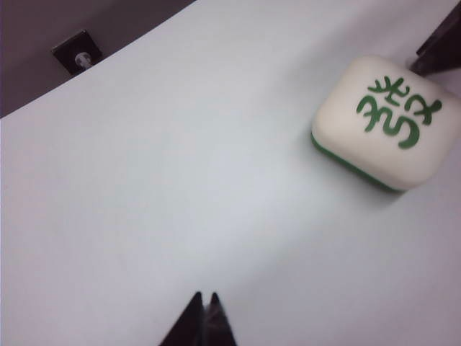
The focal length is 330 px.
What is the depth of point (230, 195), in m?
0.30
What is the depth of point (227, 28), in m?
0.36
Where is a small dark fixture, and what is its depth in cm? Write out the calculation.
Location: (75, 52)
Edges: (61, 64), (94, 43)
Span in the image = √((94 - 61)² + (64 - 43)²) = 39 px
Real span ≈ 8.7 cm
Distance from the camera = focal length × real span / span in the image = 330 × 8.7 / 39 = 73.6 cm
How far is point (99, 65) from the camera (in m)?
0.35
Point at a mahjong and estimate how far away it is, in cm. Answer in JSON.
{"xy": [385, 122], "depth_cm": 24.5}
